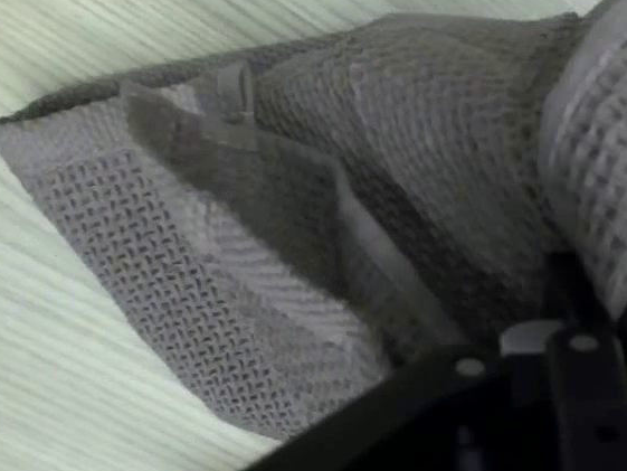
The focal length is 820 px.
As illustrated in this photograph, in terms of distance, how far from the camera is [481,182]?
0.18 metres

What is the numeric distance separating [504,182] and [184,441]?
0.21 m

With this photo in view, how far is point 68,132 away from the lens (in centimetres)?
27.2

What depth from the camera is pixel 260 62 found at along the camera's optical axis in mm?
278

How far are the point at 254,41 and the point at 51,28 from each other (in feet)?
0.22

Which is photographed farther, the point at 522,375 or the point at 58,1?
the point at 58,1

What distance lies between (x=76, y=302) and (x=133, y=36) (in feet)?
0.33

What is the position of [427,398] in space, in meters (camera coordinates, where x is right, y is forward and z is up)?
(0.016, 0.112, -0.022)

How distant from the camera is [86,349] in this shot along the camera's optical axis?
0.33m

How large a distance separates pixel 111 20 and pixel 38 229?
8.0 centimetres

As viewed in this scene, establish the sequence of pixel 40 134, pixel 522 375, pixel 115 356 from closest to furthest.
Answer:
pixel 522 375 → pixel 40 134 → pixel 115 356

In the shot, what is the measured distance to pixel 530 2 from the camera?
288 millimetres

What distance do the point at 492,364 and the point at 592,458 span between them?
0.03 meters

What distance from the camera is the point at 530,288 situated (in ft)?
0.58

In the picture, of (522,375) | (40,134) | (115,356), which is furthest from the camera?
(115,356)

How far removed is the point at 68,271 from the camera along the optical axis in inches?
12.51

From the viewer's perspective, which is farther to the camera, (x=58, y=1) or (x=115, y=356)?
(x=115, y=356)

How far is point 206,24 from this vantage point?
293 millimetres

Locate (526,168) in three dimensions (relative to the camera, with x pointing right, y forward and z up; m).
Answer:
(0.045, 0.166, 0.014)

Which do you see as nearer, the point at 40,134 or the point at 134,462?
the point at 40,134

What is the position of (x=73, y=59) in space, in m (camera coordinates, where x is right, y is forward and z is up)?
(-0.082, 0.298, 0.061)

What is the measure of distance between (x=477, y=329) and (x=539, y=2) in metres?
0.15

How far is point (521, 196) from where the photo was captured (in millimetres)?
170
